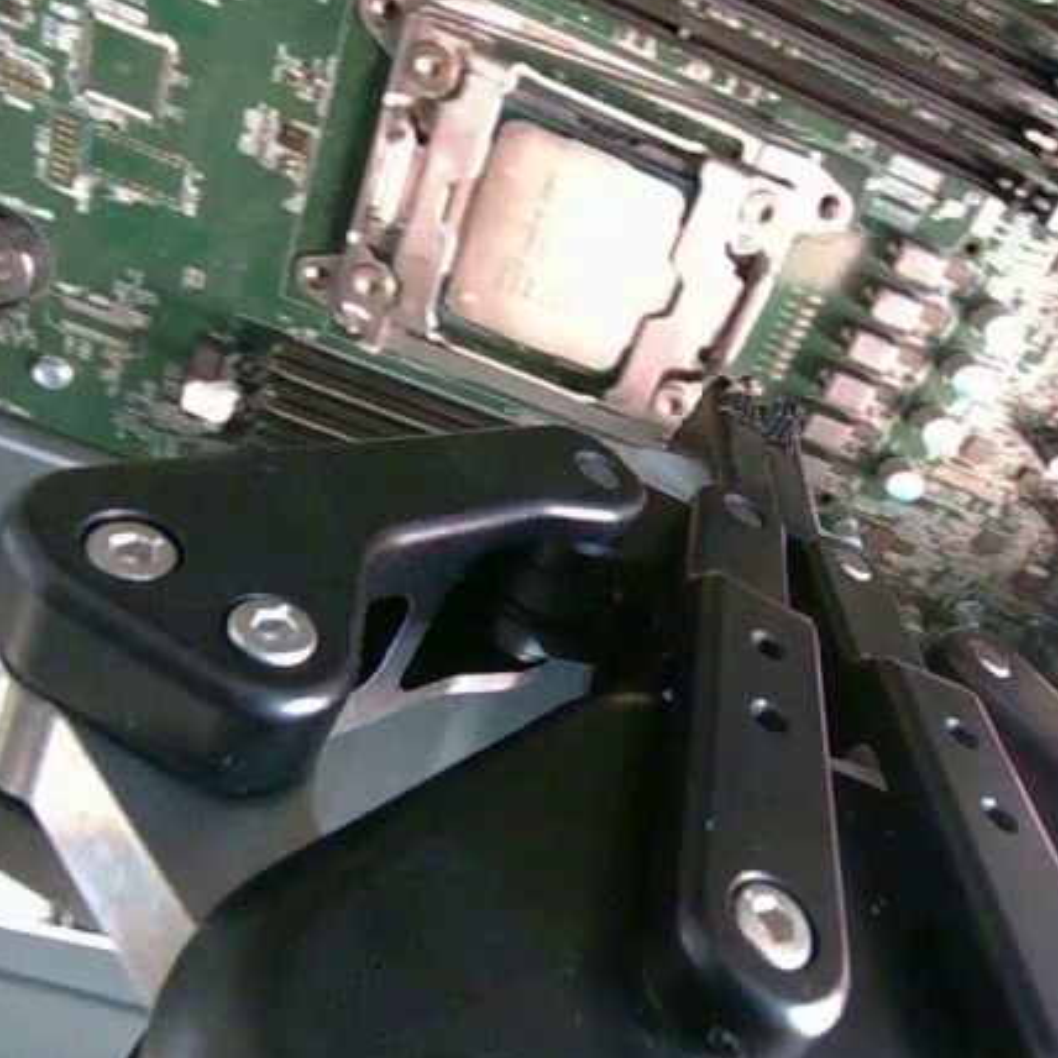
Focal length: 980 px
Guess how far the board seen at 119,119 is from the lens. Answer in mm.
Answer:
196 mm
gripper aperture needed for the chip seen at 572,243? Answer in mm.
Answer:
44 mm
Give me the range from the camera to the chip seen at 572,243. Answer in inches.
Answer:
7.8 in
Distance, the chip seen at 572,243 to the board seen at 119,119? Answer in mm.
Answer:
95 mm
